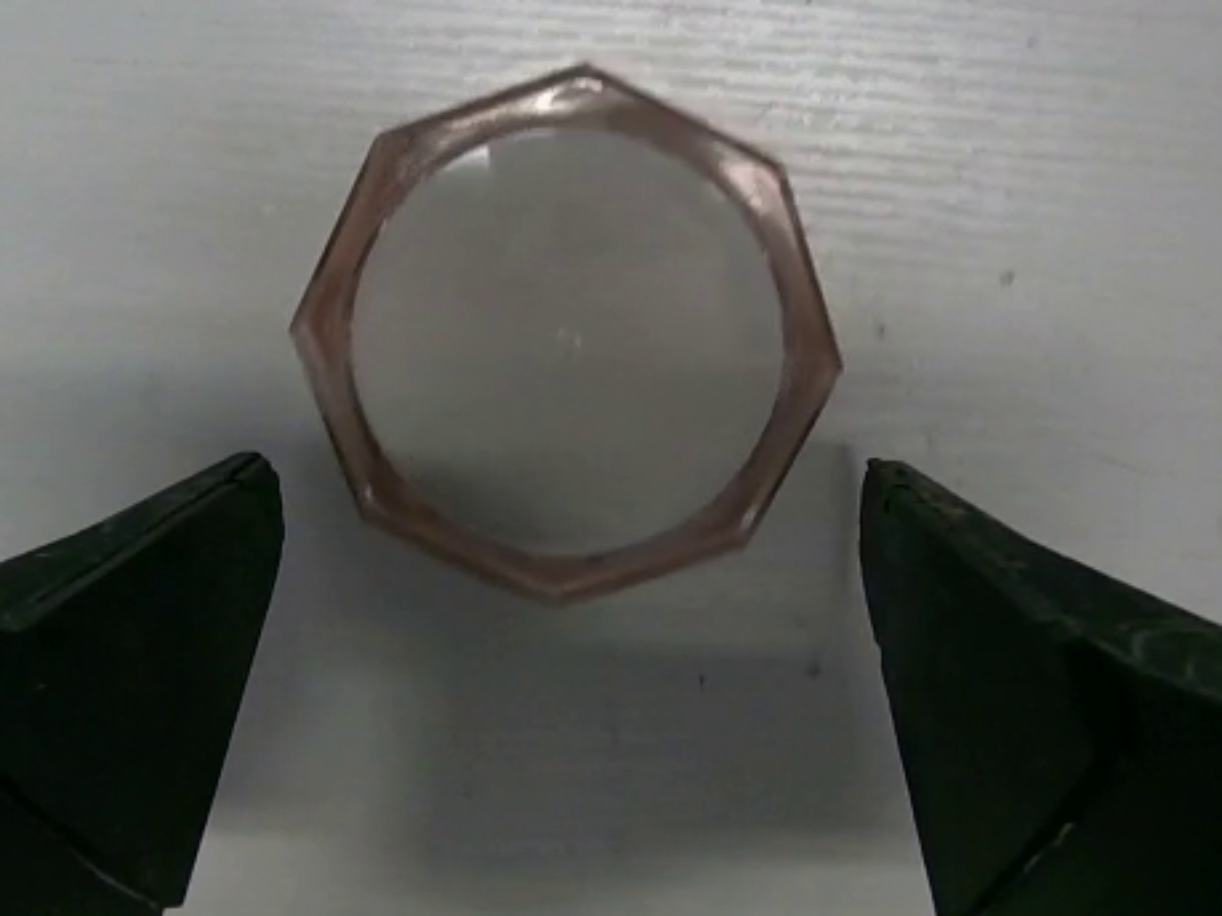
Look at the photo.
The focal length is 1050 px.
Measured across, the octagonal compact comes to 7.4 centimeters.
